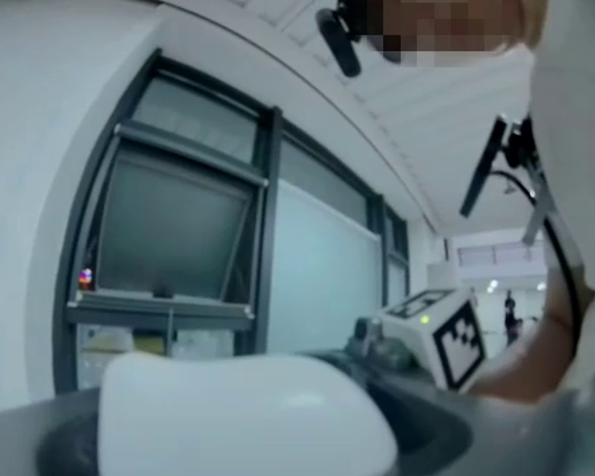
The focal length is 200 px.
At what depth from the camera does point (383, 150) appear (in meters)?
1.935

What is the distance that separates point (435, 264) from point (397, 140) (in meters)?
1.727

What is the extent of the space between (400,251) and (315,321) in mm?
2145

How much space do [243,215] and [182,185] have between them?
399 millimetres

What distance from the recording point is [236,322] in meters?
0.911

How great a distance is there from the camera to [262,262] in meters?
1.064

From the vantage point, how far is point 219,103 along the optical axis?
1353mm

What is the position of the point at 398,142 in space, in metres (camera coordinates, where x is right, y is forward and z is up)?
(1.051, 2.029, 1.012)

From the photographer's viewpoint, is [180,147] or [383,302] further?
[383,302]

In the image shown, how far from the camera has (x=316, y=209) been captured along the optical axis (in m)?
1.672

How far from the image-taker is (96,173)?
61.5cm

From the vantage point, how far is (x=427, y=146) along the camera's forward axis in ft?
6.608

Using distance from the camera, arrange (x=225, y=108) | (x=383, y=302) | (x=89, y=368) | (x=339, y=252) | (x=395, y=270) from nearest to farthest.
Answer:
(x=89, y=368) → (x=225, y=108) → (x=339, y=252) → (x=383, y=302) → (x=395, y=270)

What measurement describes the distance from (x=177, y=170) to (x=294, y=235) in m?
0.839

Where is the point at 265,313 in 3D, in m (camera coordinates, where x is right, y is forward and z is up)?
(-0.164, 0.999, -0.393)

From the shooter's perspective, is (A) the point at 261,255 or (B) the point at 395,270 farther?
(B) the point at 395,270

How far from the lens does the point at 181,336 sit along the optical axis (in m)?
1.019

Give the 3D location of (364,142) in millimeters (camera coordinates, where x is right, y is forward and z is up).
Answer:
(616, 1821, 875)

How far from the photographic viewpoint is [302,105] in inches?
58.42

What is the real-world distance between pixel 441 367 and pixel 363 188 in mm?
2447

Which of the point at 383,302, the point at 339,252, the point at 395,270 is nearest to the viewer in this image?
the point at 339,252

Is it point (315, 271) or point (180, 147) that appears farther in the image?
point (315, 271)

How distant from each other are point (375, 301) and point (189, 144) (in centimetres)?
217.8
